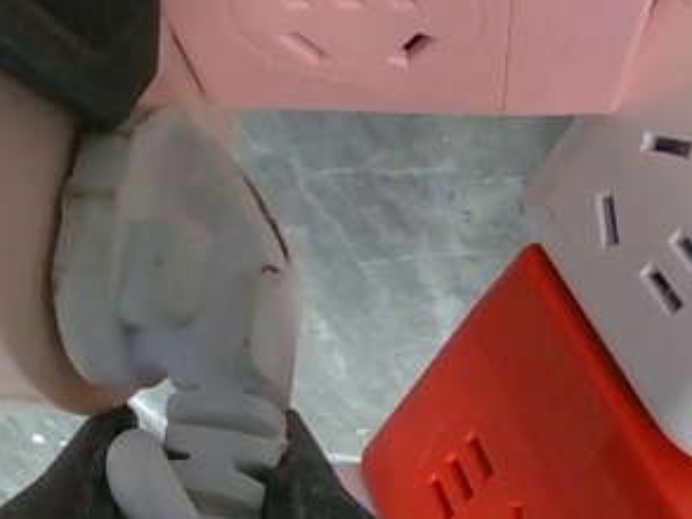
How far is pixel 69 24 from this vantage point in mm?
88

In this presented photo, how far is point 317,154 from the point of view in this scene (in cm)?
33.7

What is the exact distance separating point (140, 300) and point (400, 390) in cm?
25.6

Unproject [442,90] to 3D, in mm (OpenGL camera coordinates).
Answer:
(12, 21, -131)

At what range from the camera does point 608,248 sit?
149 mm

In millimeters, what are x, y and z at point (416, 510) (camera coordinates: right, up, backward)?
(12, -44, -179)

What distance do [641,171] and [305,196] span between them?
0.20m

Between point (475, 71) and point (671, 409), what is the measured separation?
53mm

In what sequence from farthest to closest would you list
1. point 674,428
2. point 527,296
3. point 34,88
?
point 527,296 > point 674,428 > point 34,88

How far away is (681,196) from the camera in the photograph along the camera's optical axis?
5.43 inches

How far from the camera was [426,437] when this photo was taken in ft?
0.59

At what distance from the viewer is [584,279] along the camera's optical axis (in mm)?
154

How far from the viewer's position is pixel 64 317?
4.17 inches

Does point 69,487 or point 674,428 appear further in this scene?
point 674,428

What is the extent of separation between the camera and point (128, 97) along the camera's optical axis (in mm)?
107

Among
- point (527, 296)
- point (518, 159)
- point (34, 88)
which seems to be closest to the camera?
point (34, 88)

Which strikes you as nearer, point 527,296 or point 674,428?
point 674,428

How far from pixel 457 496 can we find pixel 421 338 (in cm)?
18.0

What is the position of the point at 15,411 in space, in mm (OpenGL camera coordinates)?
(-123, -57, -367)

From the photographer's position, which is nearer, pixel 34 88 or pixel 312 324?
pixel 34 88

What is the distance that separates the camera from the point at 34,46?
0.09m

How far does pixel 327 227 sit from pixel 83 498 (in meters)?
0.24
